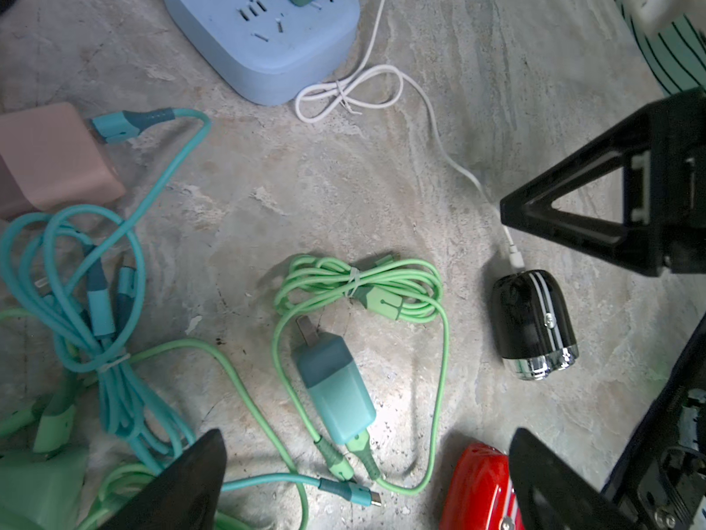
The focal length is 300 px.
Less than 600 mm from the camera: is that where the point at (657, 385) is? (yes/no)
Yes
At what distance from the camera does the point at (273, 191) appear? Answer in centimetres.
I'd say 19.2 cm.
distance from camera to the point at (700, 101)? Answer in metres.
That's 0.105 m.
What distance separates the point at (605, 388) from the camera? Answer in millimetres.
Depth: 246 mm.
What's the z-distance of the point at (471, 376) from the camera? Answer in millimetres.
Roughly 212 mm from the viewpoint.
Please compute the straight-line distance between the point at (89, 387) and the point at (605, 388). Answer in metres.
About 0.365 m.
